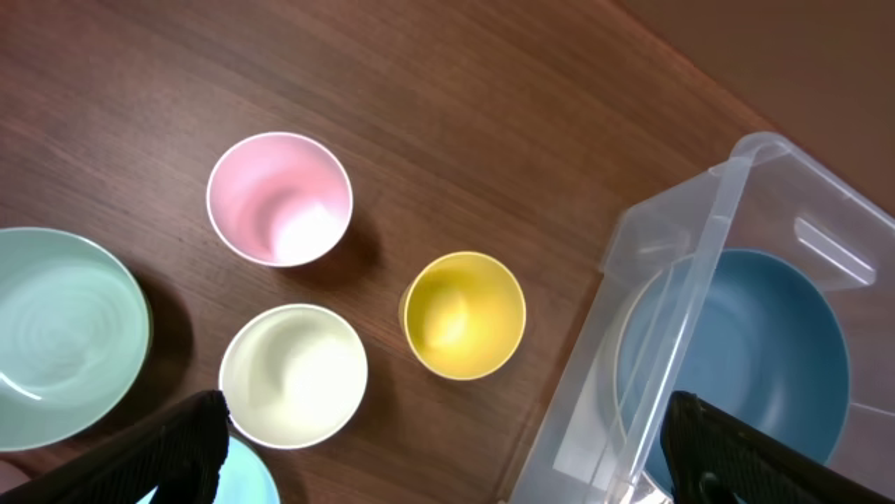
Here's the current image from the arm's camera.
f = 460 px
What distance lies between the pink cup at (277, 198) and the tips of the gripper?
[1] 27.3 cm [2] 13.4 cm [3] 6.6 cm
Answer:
[1]
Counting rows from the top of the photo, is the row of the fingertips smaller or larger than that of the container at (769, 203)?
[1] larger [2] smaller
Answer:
[1]
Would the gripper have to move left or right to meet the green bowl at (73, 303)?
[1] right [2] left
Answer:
[2]
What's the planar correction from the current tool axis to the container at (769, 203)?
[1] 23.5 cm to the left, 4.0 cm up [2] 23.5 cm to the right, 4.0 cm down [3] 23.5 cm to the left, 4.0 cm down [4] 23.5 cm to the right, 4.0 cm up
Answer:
[2]
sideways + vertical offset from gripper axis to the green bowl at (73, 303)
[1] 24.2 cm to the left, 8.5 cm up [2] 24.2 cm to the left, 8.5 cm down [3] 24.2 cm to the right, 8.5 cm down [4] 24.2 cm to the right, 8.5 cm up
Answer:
[2]
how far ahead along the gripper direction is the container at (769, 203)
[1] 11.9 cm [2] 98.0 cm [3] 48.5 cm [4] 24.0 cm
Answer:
[4]
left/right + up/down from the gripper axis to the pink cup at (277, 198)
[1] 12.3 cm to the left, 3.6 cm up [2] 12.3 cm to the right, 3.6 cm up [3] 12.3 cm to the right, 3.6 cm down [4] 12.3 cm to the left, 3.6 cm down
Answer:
[4]
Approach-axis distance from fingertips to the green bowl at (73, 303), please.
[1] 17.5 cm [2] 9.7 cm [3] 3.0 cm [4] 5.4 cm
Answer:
[1]
